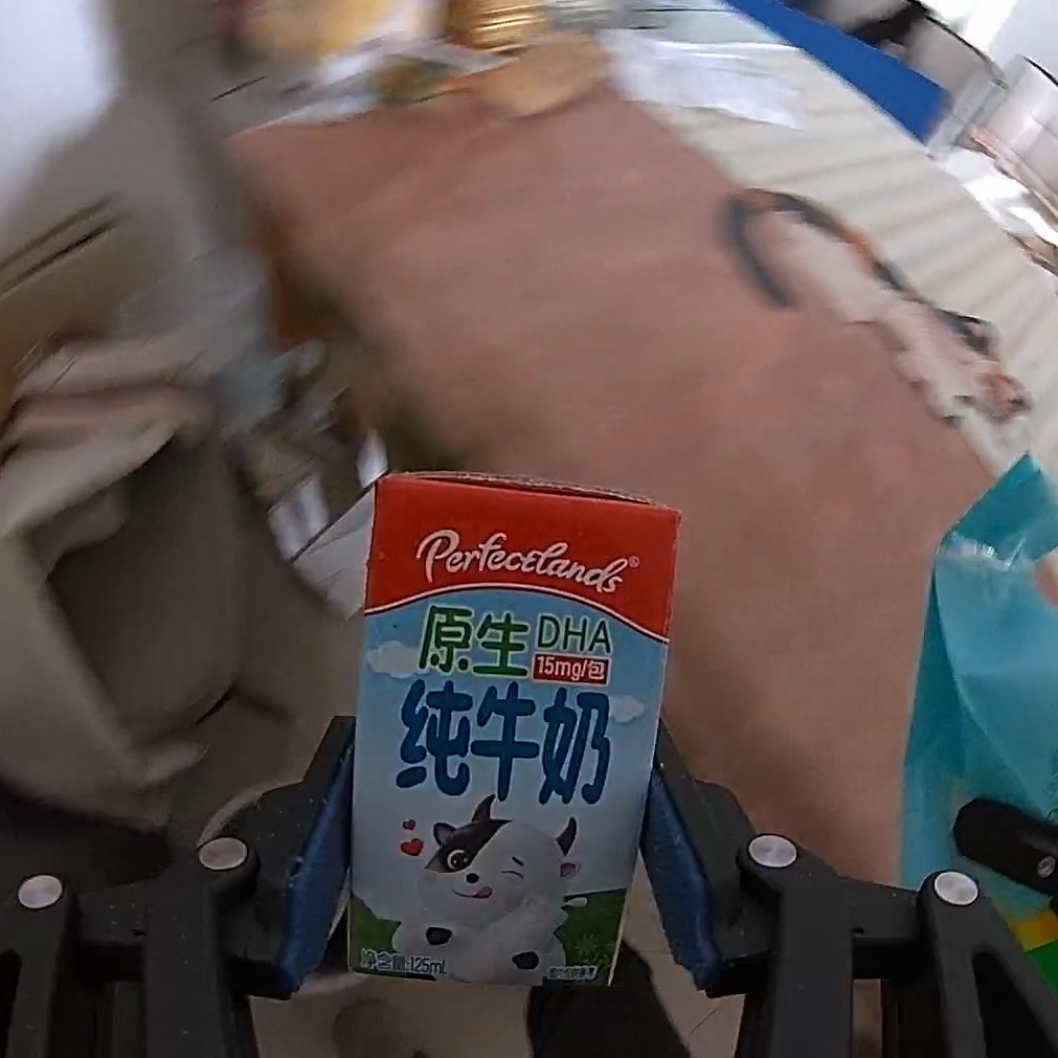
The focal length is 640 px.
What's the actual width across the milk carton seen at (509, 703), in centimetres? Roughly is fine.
5 cm, roughly.
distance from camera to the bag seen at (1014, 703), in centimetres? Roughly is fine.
Estimated at 12 cm.
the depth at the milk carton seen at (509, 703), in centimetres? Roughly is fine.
About 10 cm.
